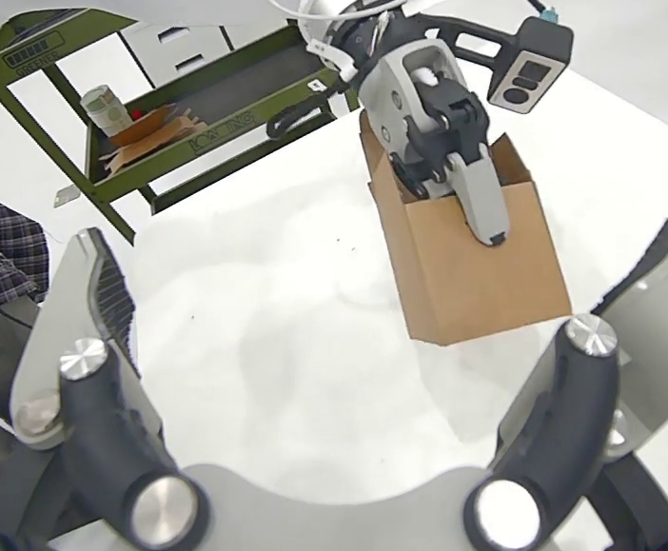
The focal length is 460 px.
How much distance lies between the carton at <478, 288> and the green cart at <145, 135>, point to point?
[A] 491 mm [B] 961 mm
B
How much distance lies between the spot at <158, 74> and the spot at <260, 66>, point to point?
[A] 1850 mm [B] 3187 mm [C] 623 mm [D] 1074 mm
C
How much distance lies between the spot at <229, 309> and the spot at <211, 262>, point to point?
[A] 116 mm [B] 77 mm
B
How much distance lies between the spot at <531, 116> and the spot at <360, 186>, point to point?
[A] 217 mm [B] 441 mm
A
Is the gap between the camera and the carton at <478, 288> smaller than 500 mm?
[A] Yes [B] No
A
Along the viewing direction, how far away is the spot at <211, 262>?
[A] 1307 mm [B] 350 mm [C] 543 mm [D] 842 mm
C
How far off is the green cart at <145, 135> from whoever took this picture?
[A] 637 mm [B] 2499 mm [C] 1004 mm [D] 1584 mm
C
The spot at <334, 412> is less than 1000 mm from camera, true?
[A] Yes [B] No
A
